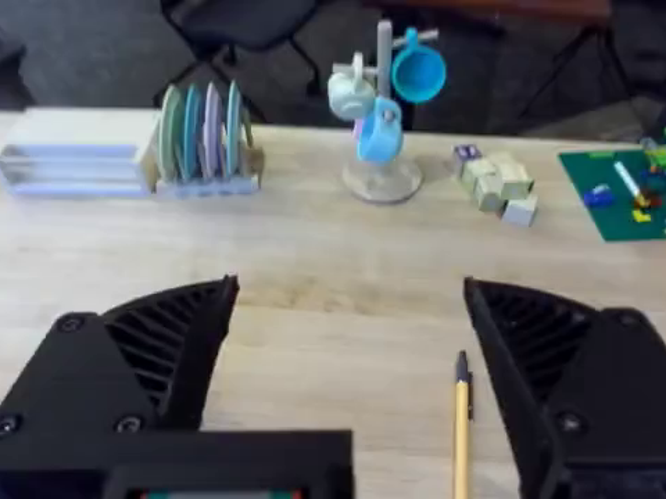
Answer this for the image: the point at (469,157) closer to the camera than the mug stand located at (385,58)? no
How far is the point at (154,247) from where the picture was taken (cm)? 59.1
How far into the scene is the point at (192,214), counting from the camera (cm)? 62.6
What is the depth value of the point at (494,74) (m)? 2.516
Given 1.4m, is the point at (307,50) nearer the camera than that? no
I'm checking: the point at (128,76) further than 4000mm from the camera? no
